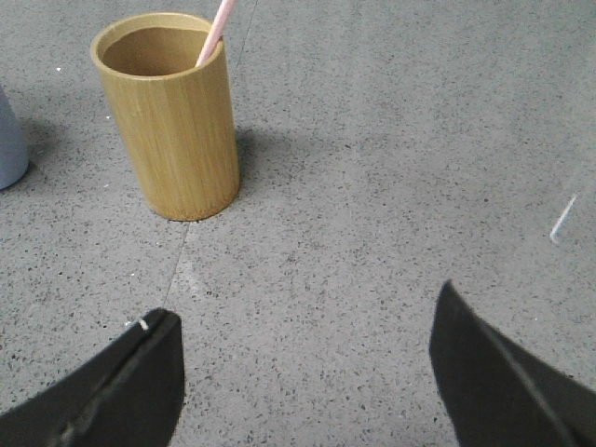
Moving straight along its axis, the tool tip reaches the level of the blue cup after 27.4 centimetres.
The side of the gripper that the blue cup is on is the left.
